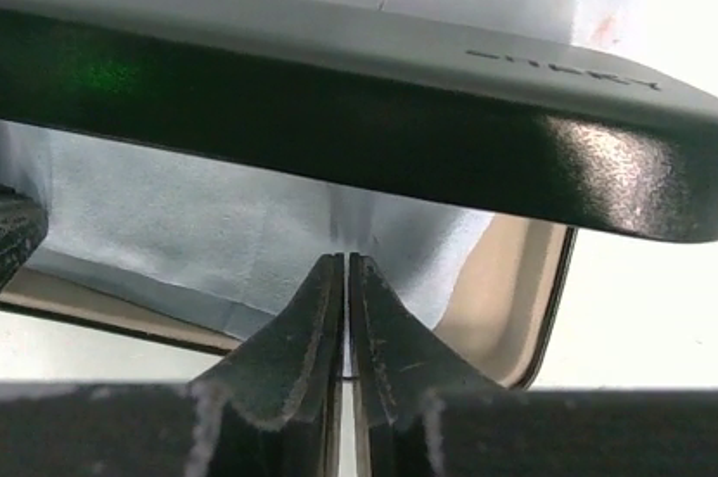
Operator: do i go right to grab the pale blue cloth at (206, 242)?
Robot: no
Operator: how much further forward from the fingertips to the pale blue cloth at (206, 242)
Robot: ~1.3 centimeters
